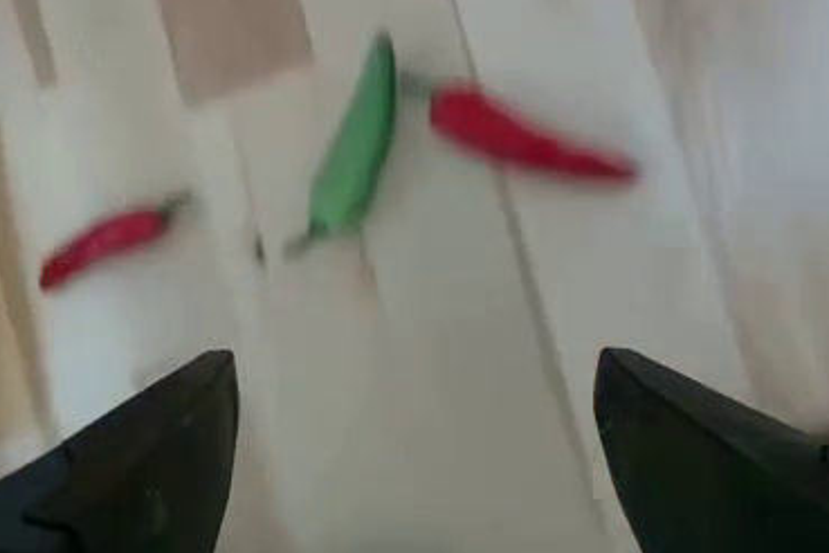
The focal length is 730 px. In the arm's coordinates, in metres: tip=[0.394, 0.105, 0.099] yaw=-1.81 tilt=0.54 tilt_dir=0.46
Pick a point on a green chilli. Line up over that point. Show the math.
Green chilli: at (353, 138)
Where the gripper would land: (515, 344)
Gap right in the image ≈ -0.041 m
Gap up in the image ≈ 0.057 m
Image right, in the arm's axes = (cos(yaw), sin(yaw)) = (cos(-1.81), sin(-1.81)) = (-0.237, -0.972)
Image up, in the arm's axes = (-sin(yaw), cos(yaw)) = (0.972, -0.237)
Move = gap right × image right + gap up × image up = -0.041 × (-0.237, -0.972) + 0.057 × (0.972, -0.237) = (0.065, 0.026) m
Target = tip + move = (0.394, 0.105) + (0.065, 0.026) = (0.459, 0.131) m
Distance to move = √(0.065² + 0.026²) = 0.070 m
Lined up before the move (within 0.02 m)? 0.070 ≥ 0.02, so no
